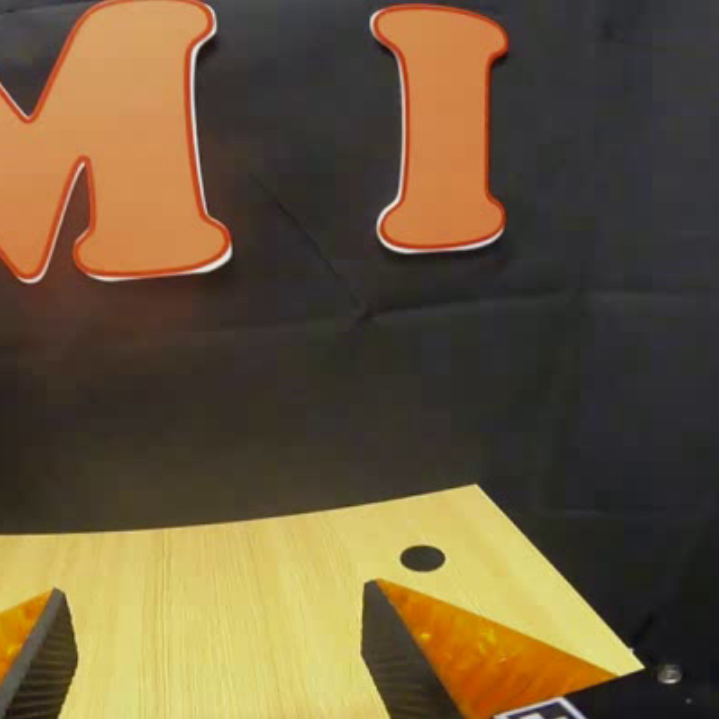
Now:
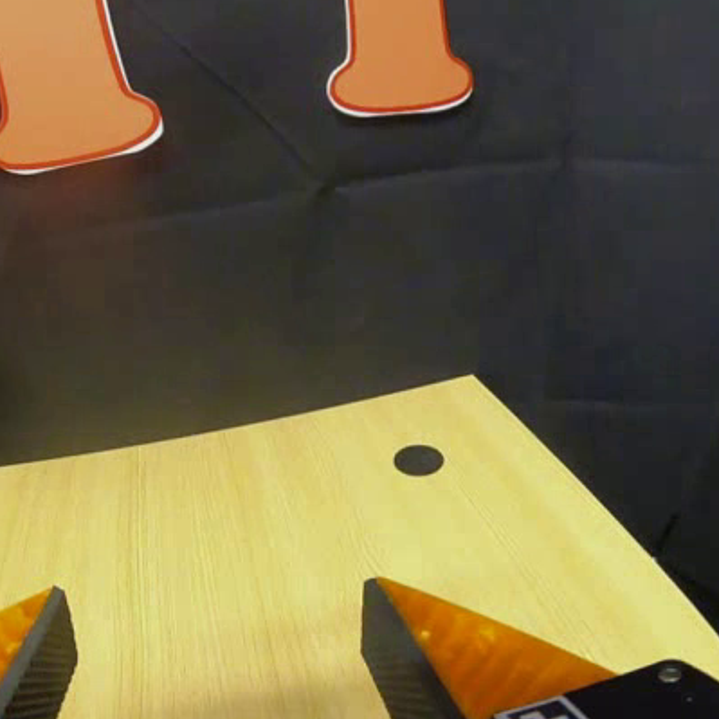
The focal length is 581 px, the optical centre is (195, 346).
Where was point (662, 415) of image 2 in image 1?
[650, 522]
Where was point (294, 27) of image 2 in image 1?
[355, 162]
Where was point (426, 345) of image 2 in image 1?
[437, 457]
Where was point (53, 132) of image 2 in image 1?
[134, 245]
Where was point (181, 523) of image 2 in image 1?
[202, 601]
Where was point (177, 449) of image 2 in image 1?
[201, 533]
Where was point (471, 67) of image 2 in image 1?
[505, 206]
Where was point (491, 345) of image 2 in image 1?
[496, 459]
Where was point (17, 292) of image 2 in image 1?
[79, 381]
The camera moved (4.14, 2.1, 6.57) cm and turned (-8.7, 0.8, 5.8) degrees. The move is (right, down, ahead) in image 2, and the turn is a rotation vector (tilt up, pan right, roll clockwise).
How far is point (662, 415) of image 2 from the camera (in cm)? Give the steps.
Match in image 1: (650, 522)
Lens distortion: too large to triangulate
Depth by eye ≈ 70.3 cm
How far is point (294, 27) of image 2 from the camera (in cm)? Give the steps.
Match in image 1: (355, 162)
Lens distortion: too large to triangulate
Depth by eye ≈ 44.1 cm
